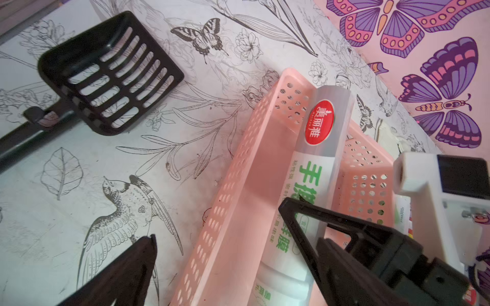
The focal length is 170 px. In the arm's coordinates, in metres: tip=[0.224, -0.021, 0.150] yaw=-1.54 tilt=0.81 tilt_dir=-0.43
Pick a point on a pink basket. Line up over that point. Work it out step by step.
Pink basket: at (220, 271)
Spot straight below the gripper: (190, 217)
Gap right in the picture ≈ 0.041 m
Gap up in the picture ≈ -0.063 m
Picture right, in the arm's axes = (cos(yaw), sin(yaw)) = (cos(-1.54), sin(-1.54)) = (0.031, -1.000)
Picture up, in the arm's axes = (-sin(yaw), cos(yaw)) = (1.000, 0.031)
Move = gap right × picture right + gap up × picture up = 0.041 × (0.031, -1.000) + (-0.063) × (1.000, 0.031) = (-0.062, -0.043) m
Goal = tip + move = (0.224, -0.021) + (-0.062, -0.043) = (0.162, -0.064) m
Distance to move = √((-0.062)² + (-0.043)²) = 0.075 m
Lined up before moving (within 0.02 m)? 0.075 ≥ 0.02, so no
